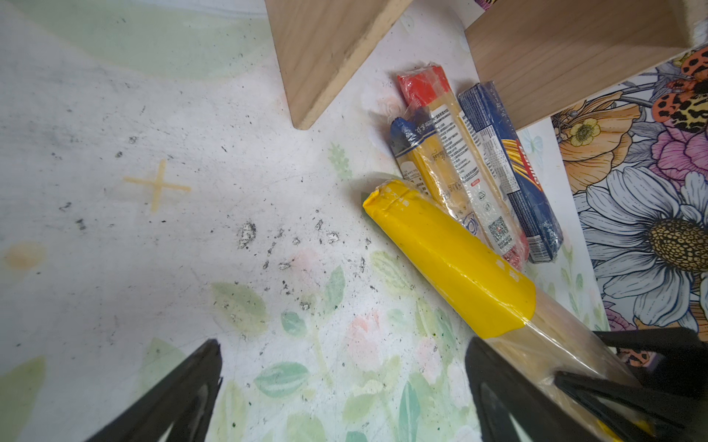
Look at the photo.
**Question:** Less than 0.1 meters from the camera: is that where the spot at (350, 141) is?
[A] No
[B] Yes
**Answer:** A

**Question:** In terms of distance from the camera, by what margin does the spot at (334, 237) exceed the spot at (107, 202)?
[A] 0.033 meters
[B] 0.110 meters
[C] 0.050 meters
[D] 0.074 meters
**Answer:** D

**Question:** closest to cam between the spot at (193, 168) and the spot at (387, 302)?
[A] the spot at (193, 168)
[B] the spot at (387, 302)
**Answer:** A

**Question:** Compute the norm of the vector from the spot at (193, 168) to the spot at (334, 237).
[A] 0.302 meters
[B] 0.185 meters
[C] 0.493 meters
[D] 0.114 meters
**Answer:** D

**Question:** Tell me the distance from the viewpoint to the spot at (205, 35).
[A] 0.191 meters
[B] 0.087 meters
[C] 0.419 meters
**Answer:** A

